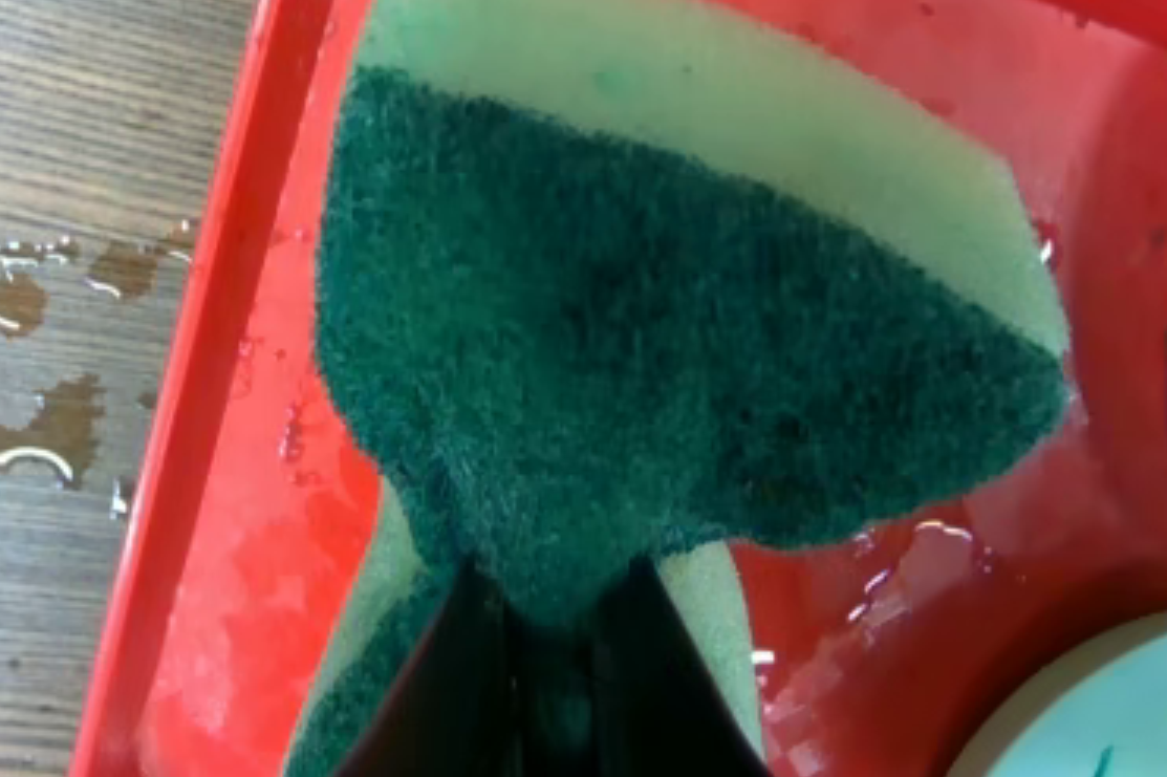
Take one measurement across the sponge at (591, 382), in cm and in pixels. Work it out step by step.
Actual size: about 6.1 cm
Edges: (317, 365), (1058, 413)
Size in pixels = sqrt((1058 - 317)^2 + (413 - 365)^2) = 743 px
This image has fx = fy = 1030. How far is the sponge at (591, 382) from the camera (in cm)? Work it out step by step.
Distance from the camera = focal length * actual size / size in pixels = 1030 * 6.1 / 743 = 8.5 cm
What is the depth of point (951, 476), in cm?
8.5
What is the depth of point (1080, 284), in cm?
26.2
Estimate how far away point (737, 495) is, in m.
0.084
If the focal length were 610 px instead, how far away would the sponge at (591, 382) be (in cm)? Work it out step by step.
Distance from the camera = focal length * actual size / size in pixels = 610 * 6.1 / 743 = 5.0 cm
